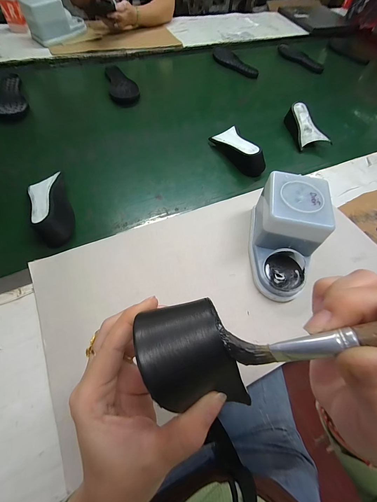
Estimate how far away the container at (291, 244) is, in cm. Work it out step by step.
Edges: (322, 179), (265, 297)
True size ~ 21.7 cm
Apparent size = sqrt((322 - 265)**2 + (297 - 179)**2) = 131 px
Focal length ~ 230 px
Distance from the camera = focal length * true size / apparent size = 230 * 21.7 / 131 = 38.1 cm
